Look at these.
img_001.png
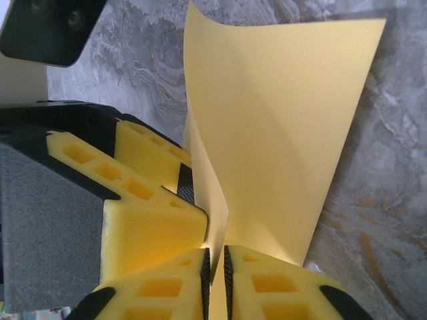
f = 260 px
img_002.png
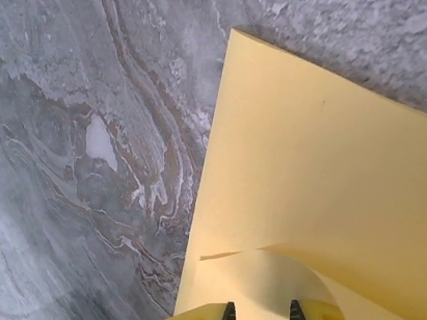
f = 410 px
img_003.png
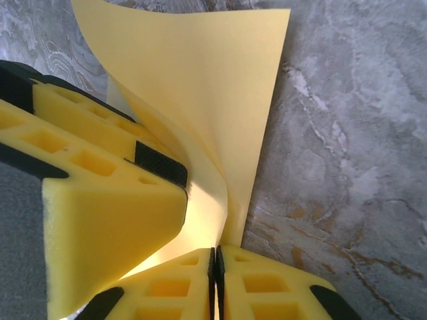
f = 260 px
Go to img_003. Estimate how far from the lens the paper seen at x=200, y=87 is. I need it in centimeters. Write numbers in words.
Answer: Nine centimetres.
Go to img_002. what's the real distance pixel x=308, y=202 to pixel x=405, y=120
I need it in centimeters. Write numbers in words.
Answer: Three centimetres.
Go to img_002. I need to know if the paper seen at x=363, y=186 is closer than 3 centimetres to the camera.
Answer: Nope.
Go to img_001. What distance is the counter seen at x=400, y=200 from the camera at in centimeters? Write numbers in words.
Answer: Seven centimetres.
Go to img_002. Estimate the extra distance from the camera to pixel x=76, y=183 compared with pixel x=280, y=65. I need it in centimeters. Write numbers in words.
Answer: Nine centimetres.
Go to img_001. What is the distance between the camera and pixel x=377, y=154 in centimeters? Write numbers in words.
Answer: Eight centimetres.
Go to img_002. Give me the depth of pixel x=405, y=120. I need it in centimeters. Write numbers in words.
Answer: Seven centimetres.
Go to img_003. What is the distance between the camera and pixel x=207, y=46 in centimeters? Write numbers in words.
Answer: Nine centimetres.
